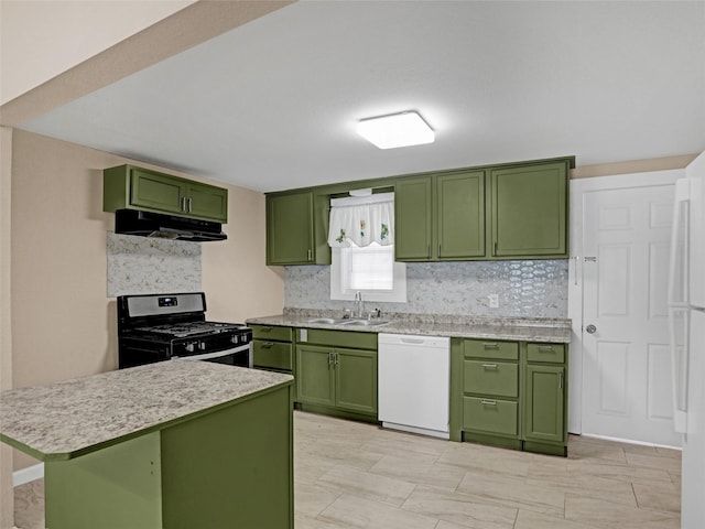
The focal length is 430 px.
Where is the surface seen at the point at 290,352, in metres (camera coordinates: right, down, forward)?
(-0.61, 0.86, 4.26)

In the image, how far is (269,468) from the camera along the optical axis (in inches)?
65.1

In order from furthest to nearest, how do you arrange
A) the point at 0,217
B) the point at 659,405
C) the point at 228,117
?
the point at 659,405 → the point at 228,117 → the point at 0,217

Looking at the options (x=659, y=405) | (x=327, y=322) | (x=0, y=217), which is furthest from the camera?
(x=327, y=322)

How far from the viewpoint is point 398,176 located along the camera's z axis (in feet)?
13.5

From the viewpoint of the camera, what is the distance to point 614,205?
3.54 m

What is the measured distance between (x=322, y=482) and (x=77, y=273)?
7.41 ft

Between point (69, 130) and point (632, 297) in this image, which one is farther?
point (632, 297)

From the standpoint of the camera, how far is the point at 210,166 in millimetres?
3803

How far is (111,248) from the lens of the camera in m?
3.36

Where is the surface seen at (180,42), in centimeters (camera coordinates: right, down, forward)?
(-55, -70, 137)

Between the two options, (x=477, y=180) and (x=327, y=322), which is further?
(x=327, y=322)

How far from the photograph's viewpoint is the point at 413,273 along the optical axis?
434 centimetres

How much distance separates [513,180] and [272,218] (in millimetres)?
2607

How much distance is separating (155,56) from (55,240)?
2.14m

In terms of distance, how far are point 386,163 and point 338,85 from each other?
5.16 ft

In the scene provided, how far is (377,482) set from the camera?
111 inches

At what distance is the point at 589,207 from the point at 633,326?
1021 millimetres

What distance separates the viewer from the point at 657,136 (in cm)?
290

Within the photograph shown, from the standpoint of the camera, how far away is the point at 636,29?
1672 mm

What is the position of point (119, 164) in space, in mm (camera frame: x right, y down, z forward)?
(-1863, -797, 3453)

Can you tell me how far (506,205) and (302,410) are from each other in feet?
8.88

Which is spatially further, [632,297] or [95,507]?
[632,297]
